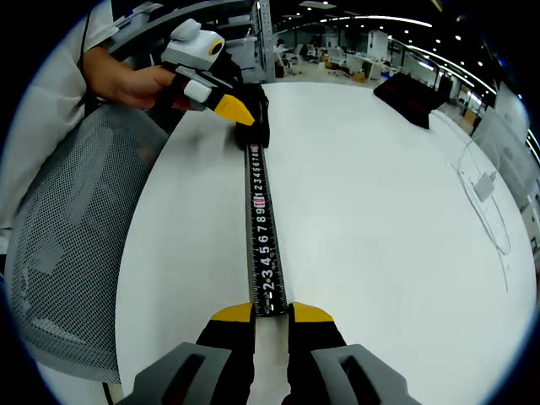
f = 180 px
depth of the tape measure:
0.115 m
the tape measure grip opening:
0.024 m
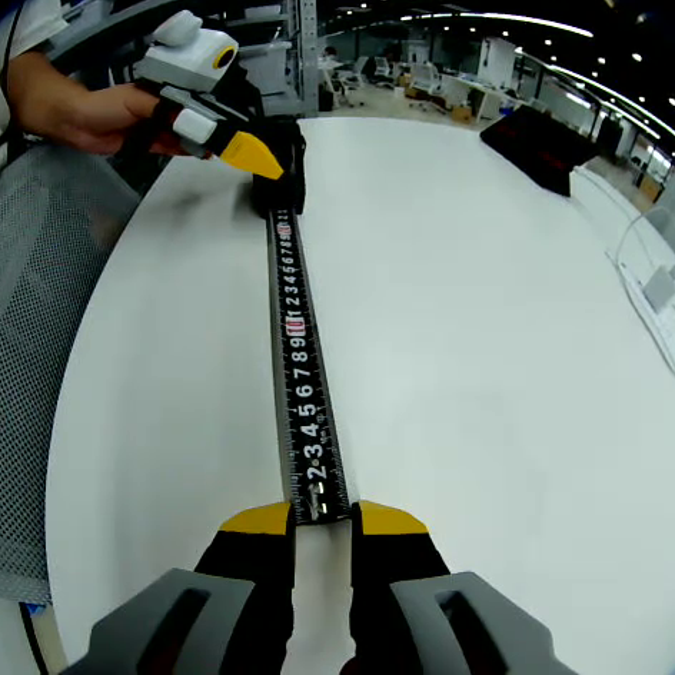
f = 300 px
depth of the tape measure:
0.114 m
